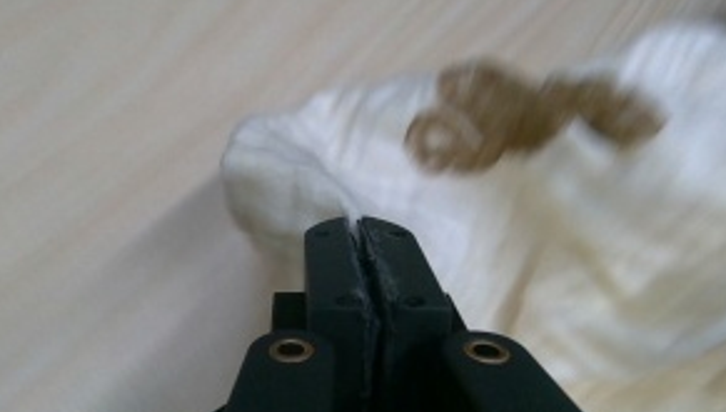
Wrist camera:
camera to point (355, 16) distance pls 22.8 cm
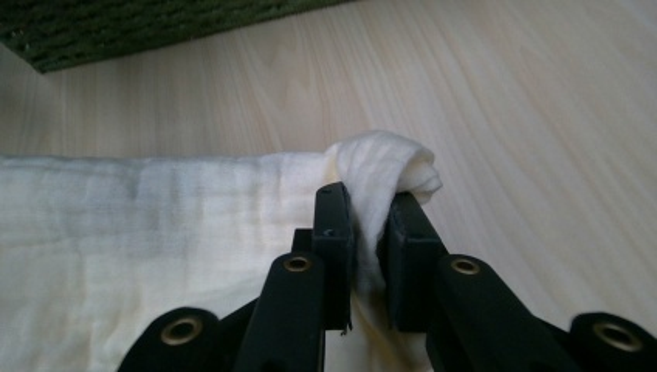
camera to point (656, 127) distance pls 21.6 cm
